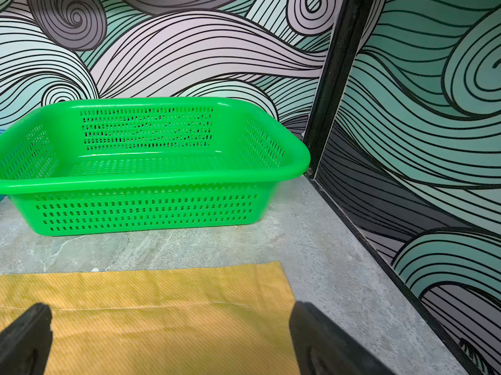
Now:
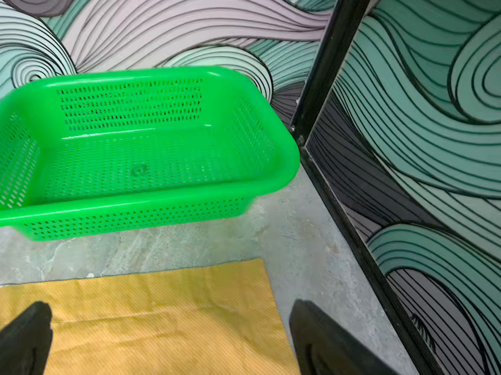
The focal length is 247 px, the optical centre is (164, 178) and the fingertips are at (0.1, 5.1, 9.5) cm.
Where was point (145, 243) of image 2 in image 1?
[154, 243]
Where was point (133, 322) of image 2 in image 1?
[138, 314]
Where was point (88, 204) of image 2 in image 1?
[101, 178]
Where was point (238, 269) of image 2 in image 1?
[253, 270]
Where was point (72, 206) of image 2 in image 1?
[85, 179]
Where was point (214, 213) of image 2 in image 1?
[226, 214]
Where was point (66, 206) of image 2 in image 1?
[80, 179]
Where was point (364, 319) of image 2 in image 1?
[402, 327]
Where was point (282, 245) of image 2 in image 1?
[299, 252]
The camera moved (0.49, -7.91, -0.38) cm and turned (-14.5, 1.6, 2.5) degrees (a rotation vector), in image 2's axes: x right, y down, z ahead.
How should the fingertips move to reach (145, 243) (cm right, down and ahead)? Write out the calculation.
Match in image 1: (154, 243)
Lens distortion: small
Corrected for the turn = (154, 243) rotated by (14.5, -1.6, -2.5) degrees = (149, 180)
Shift in y = 180 - 243 = -63 px
Pixels from centre = 180 - 178 = 2 px
Depth = (focal length · move down - pixels from centre · move ahead) / shift = (247 · (-7.91) - 2 · (-0.38)) / (-63) = (-1953.77 - (-0.76)) / (-63) = -1953.01 / (-63) = 31.0 cm
Right of the camera ≈ -2.5 cm
Down from the camera ≈ 7.6 cm
Offset = (right, down, depth) - fingertips = (-2.5, 7.6, 31.0) - (0.1, 5.1, 9.5) = (-2.6, 2.5, 21.5) cm
Would the fingertips close on that exact spot? no
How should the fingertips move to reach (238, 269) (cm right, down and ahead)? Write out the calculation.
Match in image 1: (253, 270)
Lens distortion: small
Corrected for the turn = (253, 270) rotated by (14.5, -1.6, -2.5) degrees = (243, 200)
Shift in y = 200 - 269 = -69 px
Pixels from centre = 200 - 178 = 22 px
Depth = (focal length · move down - pixels from centre · move ahead) / shift = (247 · (-7.91) - 22 · (-0.38)) / (-69) = (-1953.77 - (-8.36)) / (-69) = -1945.41 / (-69) = 28.2 cm
Right of the camera ≈ 8.4 cm
Down from the camera ≈ 9.7 cm
Offset = (right, down, depth) - fingertips = (8.4, 9.7, 28.2) - (0.1, 5.1, 9.5) = (8.3, 4.6, 18.7) cm
Would the fingertips close on that exact spot? no
